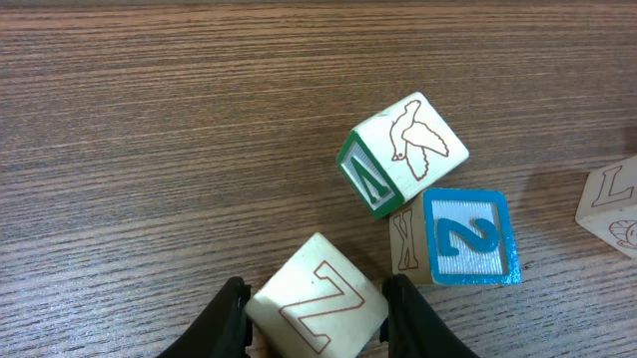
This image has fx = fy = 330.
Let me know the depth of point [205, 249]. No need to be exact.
0.12 m

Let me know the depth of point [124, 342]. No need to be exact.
0.11 m

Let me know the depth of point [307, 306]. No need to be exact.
0.09 m

